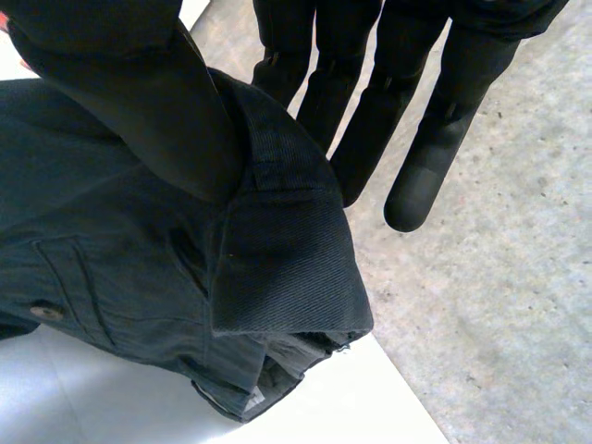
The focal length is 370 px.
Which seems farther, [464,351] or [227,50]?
[227,50]

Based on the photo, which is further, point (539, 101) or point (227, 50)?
point (227, 50)

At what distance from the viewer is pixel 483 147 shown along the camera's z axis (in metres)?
0.594

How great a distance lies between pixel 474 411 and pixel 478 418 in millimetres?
13

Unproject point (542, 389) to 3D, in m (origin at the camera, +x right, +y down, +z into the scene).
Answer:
(0.392, 0.269, 0.567)

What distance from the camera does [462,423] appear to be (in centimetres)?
62.8

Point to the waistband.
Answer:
(278, 260)

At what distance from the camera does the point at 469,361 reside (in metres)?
0.619

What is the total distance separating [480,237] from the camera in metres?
0.599

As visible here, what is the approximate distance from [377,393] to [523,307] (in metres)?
0.270

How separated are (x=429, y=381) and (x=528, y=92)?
1.683ft

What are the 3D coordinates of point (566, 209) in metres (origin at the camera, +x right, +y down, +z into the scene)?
(0.409, -0.014, 0.539)

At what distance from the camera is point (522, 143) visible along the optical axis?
56.6 centimetres

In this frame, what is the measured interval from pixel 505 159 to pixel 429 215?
146 millimetres

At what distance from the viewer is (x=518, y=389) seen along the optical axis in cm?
58.4

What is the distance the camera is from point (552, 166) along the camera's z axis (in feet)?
1.792

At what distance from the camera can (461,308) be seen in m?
0.622
